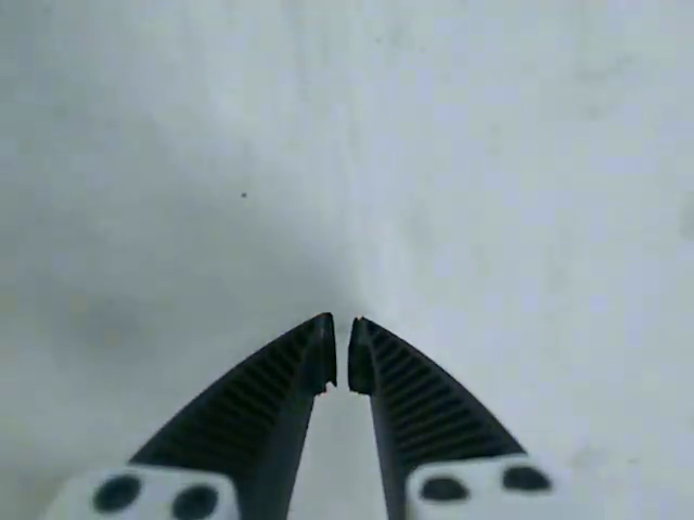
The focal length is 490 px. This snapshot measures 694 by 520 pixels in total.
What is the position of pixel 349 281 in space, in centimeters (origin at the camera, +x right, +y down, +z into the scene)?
(-0.2, 0.5, 12.8)

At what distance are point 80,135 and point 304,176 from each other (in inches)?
2.06

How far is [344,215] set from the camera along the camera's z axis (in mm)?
123

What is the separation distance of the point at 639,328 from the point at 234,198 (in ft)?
0.38

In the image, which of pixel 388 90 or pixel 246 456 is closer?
pixel 246 456

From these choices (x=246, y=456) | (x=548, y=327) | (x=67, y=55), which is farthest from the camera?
(x=548, y=327)

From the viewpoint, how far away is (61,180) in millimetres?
117

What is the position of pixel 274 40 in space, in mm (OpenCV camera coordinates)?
(-19, -49, 110)

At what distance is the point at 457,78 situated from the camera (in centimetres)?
11.4

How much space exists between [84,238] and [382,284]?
0.08 meters

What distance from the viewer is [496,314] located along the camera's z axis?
0.13 metres

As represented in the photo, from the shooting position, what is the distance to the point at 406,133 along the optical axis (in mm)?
117

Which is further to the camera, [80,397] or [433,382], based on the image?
[80,397]

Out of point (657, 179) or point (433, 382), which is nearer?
point (433, 382)

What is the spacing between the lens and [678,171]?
12.3cm

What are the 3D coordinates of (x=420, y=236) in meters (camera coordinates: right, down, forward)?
(0.016, -0.006, 0.125)

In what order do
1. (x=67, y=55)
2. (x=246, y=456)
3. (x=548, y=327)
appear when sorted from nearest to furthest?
(x=246, y=456) → (x=67, y=55) → (x=548, y=327)

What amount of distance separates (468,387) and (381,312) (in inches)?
1.38

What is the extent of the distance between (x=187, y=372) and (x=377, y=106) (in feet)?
0.28

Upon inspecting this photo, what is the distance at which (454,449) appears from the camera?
8.4 cm

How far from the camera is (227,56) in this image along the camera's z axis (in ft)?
0.36

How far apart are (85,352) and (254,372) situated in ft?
0.19

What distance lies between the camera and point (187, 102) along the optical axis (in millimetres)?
113
